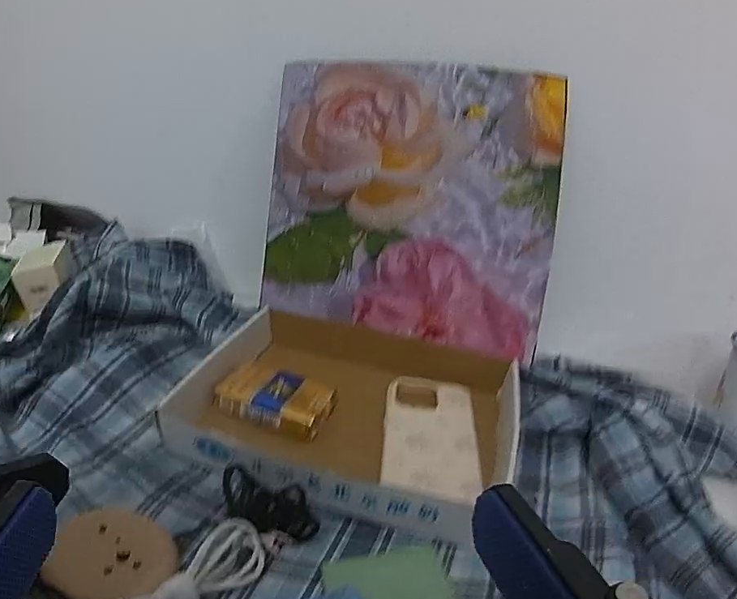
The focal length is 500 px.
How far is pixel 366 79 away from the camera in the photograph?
479 mm

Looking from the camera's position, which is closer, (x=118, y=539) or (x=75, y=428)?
(x=118, y=539)

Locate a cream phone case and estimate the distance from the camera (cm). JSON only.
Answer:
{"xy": [428, 441], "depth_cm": 35.9}

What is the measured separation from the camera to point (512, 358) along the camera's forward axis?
0.464 meters

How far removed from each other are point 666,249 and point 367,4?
0.398 m

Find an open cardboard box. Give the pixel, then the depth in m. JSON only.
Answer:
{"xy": [319, 489], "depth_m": 0.294}

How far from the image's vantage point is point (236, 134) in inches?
21.87

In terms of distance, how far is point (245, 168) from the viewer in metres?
0.568

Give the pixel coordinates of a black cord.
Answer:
[266,498]

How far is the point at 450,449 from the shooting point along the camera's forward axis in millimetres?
352

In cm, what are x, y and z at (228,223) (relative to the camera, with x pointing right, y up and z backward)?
(-17.2, 9.7, -60.0)

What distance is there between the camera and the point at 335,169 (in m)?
0.500

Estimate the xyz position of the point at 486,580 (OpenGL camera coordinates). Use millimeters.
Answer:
(78, -163, -258)

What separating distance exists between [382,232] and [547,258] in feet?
0.537

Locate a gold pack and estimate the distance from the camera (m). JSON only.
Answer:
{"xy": [274, 404], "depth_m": 0.366}

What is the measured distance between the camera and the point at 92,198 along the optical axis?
2.124ft

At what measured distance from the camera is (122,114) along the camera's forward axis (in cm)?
58.8

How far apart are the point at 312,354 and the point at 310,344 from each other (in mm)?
10

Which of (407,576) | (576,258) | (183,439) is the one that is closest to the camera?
(407,576)

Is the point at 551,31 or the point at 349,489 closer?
the point at 349,489

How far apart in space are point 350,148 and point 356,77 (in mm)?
78
